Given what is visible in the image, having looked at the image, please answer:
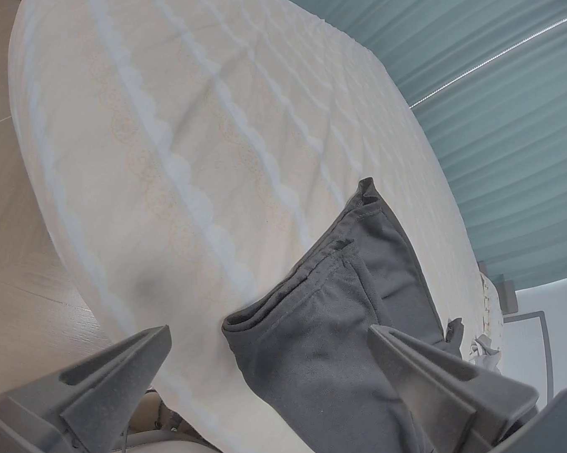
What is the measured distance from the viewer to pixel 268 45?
0.831 feet

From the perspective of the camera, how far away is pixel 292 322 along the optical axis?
0.491 ft

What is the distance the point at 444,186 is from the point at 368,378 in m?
1.032

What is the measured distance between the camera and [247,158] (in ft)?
0.544

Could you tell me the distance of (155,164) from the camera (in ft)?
0.387

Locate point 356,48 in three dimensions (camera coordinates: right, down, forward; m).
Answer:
(0.303, -0.703, 0.687)

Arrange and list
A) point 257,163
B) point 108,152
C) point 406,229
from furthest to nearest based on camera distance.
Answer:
point 406,229 → point 257,163 → point 108,152

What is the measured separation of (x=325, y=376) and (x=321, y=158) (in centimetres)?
21.2

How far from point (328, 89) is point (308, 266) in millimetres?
301

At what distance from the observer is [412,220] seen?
38.6 centimetres

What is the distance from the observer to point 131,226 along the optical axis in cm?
10.3

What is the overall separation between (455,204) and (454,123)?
2.113ft

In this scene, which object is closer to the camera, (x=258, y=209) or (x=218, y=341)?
(x=218, y=341)

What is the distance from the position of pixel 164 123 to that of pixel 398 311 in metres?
0.309

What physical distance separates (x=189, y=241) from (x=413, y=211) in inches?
16.94

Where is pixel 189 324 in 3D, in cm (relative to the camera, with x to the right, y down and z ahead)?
(-5.4, 5.7, 11.2)

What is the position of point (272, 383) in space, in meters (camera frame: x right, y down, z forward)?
(-0.006, 0.110, 0.132)

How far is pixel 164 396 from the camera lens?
0.322 feet

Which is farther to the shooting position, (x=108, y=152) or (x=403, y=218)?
(x=403, y=218)

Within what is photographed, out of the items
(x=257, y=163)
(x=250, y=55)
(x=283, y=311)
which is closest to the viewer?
(x=283, y=311)

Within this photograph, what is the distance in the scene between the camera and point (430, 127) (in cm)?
126.9

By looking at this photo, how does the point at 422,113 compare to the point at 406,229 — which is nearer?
the point at 406,229

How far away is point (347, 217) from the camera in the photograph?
0.231 meters
